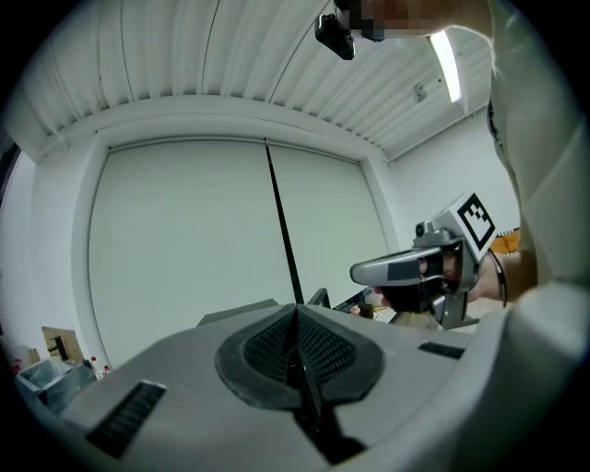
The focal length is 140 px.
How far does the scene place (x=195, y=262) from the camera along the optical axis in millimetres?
918

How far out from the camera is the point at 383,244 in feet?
6.836

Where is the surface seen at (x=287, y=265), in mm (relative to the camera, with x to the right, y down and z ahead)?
(-67, 276, 1260)

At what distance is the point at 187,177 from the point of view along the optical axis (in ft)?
3.309

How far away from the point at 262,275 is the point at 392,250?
7.000ft

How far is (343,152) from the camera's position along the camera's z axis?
2.002 m

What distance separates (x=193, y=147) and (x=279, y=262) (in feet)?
4.709

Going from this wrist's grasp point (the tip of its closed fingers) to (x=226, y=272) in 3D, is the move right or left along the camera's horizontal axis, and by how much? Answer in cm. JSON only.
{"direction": "left", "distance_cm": 54.2}

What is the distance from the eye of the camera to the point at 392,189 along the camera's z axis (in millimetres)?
2345

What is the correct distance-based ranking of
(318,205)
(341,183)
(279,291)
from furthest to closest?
(341,183) > (318,205) > (279,291)

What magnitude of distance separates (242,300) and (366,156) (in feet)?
9.410

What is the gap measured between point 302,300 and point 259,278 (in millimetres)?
462

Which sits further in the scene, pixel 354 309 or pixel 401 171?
pixel 401 171

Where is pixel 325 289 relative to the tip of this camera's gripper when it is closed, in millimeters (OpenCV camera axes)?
(173, 258, 652)

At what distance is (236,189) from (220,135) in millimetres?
698

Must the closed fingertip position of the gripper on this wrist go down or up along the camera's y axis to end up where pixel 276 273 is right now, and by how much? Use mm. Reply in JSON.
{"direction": "down", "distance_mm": 276}

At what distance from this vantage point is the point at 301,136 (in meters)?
1.575

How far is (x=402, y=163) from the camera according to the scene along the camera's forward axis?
244.6cm

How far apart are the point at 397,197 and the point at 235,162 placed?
9.588ft

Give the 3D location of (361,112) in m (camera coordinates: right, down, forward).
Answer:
(1.010, -1.851, 1.556)

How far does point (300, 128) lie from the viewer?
149.2cm

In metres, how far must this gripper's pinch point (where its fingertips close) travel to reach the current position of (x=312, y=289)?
1.299

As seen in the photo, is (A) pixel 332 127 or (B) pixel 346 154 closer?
(A) pixel 332 127

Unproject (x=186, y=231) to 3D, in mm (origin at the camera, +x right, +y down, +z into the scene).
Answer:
(-844, -34, 932)

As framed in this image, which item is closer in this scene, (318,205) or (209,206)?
(209,206)

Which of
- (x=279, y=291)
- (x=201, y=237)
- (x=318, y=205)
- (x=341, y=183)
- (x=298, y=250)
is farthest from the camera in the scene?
(x=341, y=183)

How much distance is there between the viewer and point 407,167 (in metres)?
2.375
